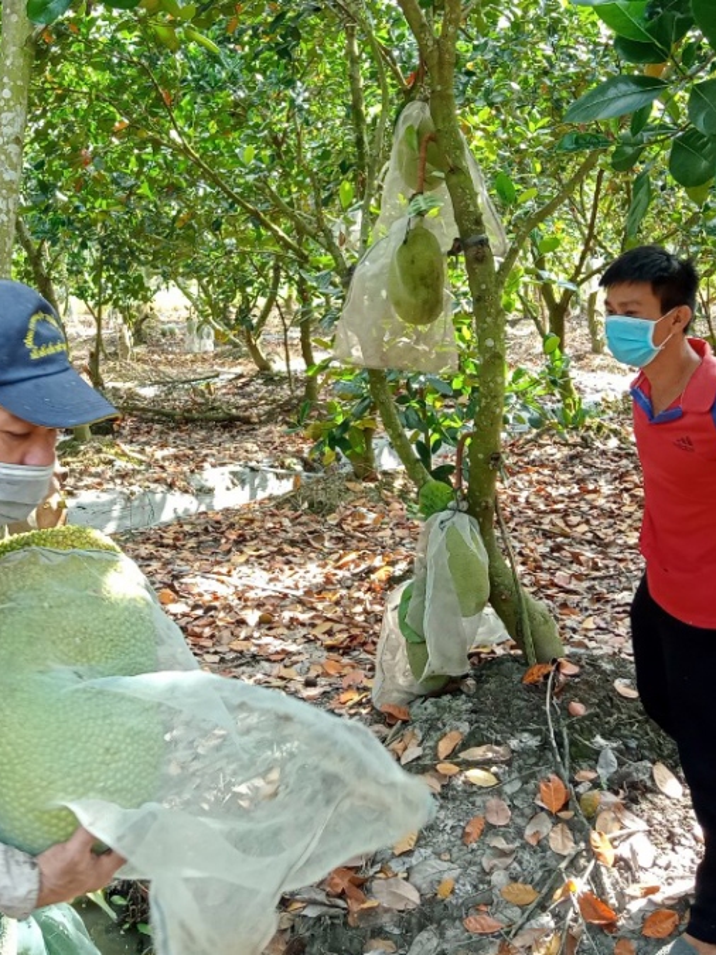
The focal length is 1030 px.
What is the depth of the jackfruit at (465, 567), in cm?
266.2
